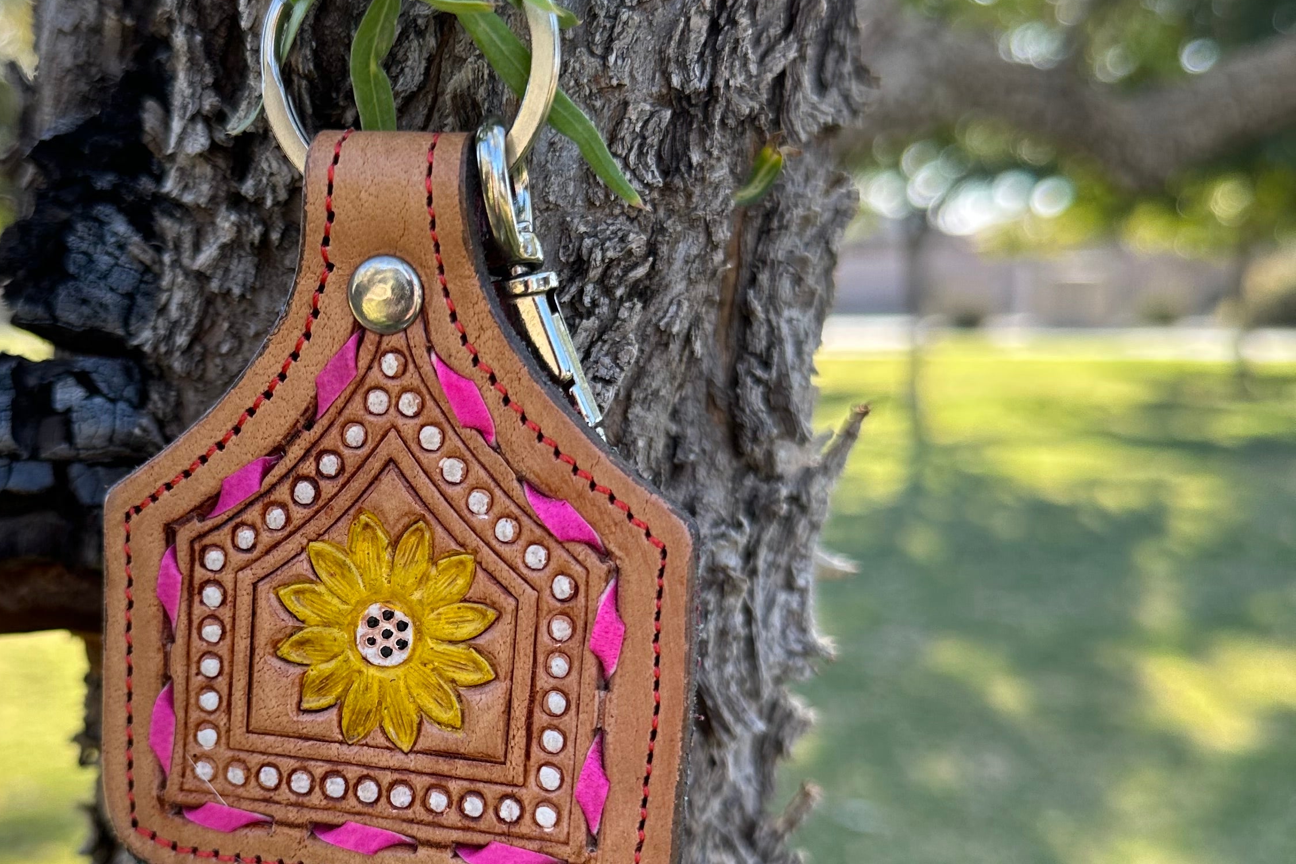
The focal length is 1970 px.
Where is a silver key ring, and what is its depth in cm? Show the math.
Position in the image: (533, 22)
Endpoints: (259, 80), (558, 22)
Size in pixels = sqrt((558 - 259)^2 + (80 - 22)^2) = 305 px
Actual size: about 3.2 cm
Distance = focal length * actual size / size in pixels = 1970 * 3.2 / 305 = 20.7 cm
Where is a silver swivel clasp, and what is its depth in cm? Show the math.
Position in the image: (530, 272)
Endpoints: (482, 126), (593, 434)
Size in pixels = sqrt((593 - 482)^2 + (434 - 126)^2) = 327 px
Actual size: about 3.5 cm
Distance = focal length * actual size / size in pixels = 1970 * 3.5 / 327 = 21.1 cm
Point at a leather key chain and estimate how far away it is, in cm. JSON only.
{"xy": [378, 799], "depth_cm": 21.9}
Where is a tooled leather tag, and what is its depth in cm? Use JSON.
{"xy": [396, 603], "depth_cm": 21.4}
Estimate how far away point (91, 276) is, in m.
0.248
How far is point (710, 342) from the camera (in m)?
0.253
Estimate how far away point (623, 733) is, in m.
0.208
